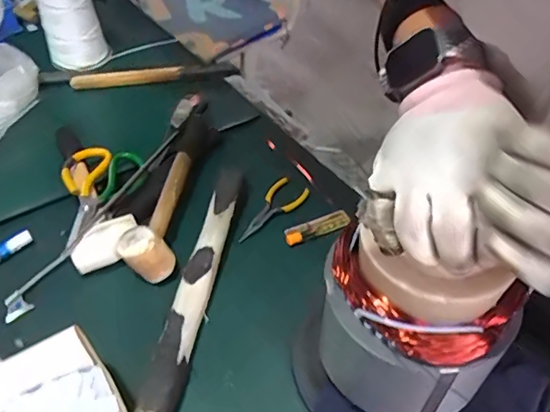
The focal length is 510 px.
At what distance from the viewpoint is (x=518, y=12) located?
0.927 feet

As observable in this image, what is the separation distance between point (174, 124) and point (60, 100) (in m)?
0.216

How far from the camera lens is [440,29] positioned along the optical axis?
1.138 feet

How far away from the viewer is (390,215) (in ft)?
1.012

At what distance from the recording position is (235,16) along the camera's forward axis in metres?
1.641

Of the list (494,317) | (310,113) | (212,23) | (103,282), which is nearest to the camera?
(494,317)

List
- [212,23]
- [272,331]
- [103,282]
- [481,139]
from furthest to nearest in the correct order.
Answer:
[212,23] > [103,282] > [272,331] > [481,139]

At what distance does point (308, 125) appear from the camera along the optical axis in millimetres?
1988

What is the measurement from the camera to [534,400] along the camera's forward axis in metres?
0.481

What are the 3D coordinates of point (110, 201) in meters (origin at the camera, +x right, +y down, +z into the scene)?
(-0.202, -0.006, 0.623)

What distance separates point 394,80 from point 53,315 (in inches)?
17.00

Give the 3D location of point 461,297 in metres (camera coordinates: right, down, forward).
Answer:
(0.123, 0.060, 0.335)

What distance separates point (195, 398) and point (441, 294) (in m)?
0.269

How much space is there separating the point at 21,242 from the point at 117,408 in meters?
0.261

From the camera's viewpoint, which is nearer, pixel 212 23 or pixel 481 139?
pixel 481 139

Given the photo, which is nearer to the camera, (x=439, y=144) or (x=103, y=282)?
(x=439, y=144)

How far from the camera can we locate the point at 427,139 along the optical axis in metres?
0.304

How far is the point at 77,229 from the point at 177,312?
16.4cm

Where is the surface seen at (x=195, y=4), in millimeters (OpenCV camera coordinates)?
(-257, -654, 1647)

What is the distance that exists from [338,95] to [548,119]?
173.9cm

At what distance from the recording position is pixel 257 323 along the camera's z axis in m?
0.538

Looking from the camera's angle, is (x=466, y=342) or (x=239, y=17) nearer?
(x=466, y=342)

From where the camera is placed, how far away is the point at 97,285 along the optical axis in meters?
0.582
